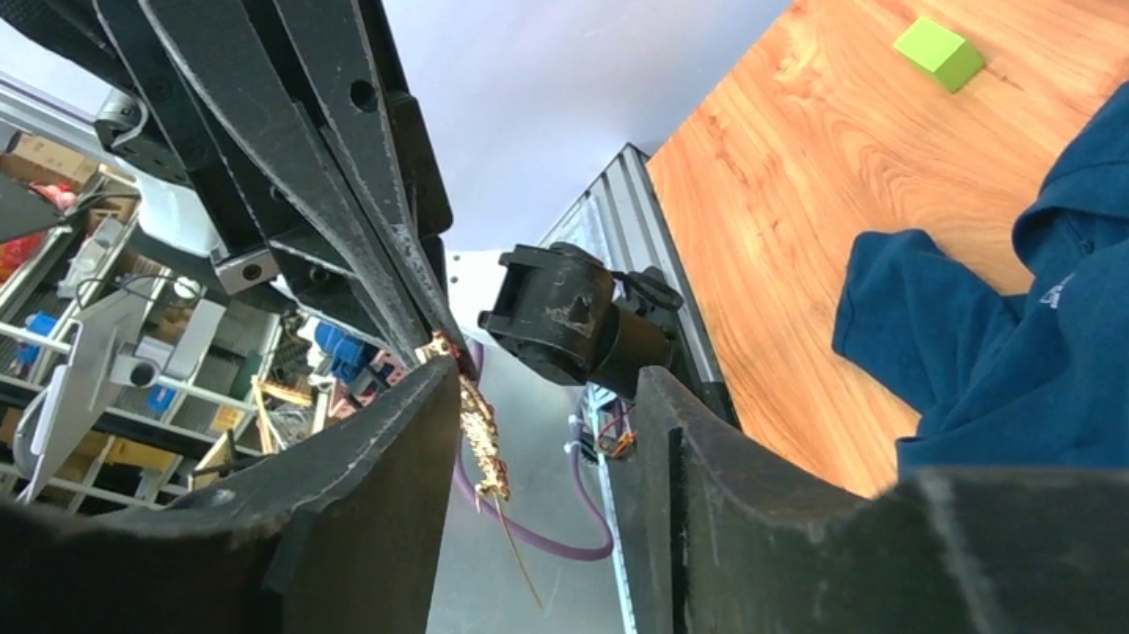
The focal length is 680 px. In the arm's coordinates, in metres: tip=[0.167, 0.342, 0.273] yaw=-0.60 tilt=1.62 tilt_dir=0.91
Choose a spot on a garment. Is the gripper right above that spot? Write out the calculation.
Garment: at (1081, 374)
Spot straight below the gripper: (1064, 622)
Offset right in the image ~ 0.064 m
Offset up in the image ~ 0.045 m
Image right, in the arm's axes = (cos(yaw), sin(yaw)) = (cos(-0.60), sin(-0.60)) = (0.825, -0.565)
Image up, in the arm's axes = (-sin(yaw), cos(yaw)) = (0.565, 0.825)
Move = offset right * image right + offset up * image up = 0.064 * (0.825, -0.565) + 0.045 * (0.565, 0.825) = (0.078, 0.001) m
Goal = tip + move = (0.167, 0.342) + (0.078, 0.001) = (0.245, 0.343) m
Distance to move = sqrt(0.078**2 + 0.001**2) = 0.078 m
Lined up (within 0.02 m)? 0.078 >= 0.02, so no
